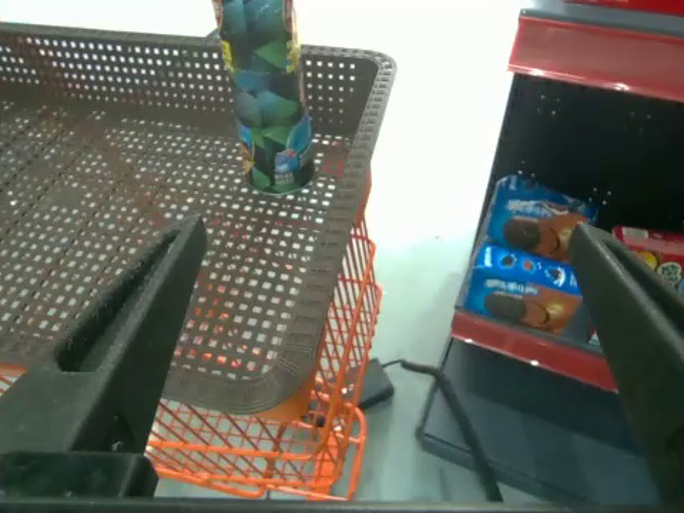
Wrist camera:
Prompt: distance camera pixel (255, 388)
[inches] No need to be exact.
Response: 9

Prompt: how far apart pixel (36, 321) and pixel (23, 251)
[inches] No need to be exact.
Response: 3

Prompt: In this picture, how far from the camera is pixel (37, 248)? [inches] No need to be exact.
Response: 15

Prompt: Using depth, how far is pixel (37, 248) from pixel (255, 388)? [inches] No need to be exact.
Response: 11

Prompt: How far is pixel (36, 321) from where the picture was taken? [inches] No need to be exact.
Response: 13

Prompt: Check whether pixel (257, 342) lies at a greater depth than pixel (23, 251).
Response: No

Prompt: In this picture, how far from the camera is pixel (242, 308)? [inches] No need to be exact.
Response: 14

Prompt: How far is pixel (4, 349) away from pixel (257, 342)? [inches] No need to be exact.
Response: 6

